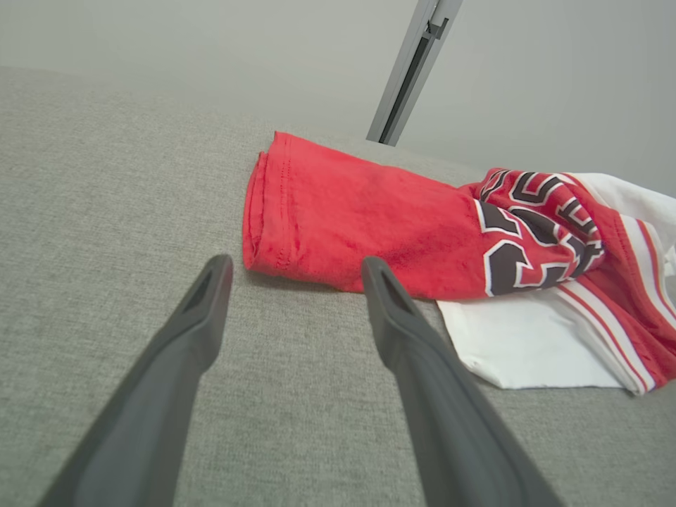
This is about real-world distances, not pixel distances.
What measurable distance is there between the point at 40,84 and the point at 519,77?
0.763 metres

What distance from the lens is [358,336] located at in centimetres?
18.4

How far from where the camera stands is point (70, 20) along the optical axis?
20.88 inches

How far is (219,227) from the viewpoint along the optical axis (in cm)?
20.9

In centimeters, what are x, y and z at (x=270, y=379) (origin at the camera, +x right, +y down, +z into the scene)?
(-3.0, 5.7, 15.3)

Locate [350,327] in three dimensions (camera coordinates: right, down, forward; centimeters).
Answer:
(0.6, 3.9, 18.6)

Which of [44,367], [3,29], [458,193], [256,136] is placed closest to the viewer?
[44,367]

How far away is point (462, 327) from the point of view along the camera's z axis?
0.207 m

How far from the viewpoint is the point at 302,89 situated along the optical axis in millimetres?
650

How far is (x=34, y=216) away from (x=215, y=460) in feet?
0.537

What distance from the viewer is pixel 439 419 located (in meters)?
0.063

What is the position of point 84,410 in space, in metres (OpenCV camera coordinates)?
(-0.096, 0.060, 0.122)

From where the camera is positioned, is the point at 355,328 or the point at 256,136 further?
the point at 256,136

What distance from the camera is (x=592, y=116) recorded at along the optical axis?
0.738 metres

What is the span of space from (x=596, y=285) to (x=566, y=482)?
0.135 meters

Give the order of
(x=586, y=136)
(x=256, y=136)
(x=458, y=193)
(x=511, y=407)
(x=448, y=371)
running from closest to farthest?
(x=448, y=371), (x=511, y=407), (x=458, y=193), (x=256, y=136), (x=586, y=136)

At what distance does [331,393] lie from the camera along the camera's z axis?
6.21 inches

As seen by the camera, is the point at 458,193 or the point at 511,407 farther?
the point at 458,193

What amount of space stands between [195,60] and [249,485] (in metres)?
0.684

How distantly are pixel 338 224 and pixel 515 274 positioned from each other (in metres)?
0.110

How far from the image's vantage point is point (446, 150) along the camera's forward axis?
0.770 m

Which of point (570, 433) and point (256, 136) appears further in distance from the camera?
point (256, 136)

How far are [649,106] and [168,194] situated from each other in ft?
3.126
